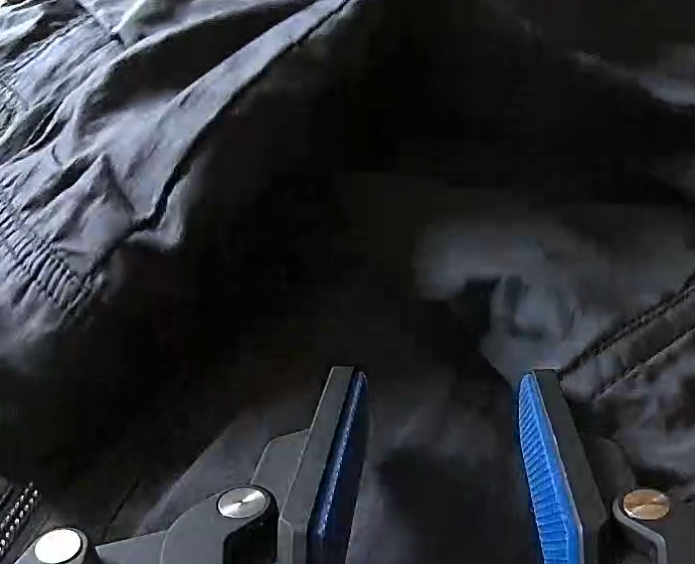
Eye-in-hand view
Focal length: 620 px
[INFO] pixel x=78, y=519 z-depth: 0.13 metres
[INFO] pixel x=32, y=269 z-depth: 0.14 metres
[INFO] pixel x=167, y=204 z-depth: 0.14 metres
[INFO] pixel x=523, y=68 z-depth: 0.16 metres
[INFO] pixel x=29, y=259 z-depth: 0.14 metres
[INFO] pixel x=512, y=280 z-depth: 0.14 metres
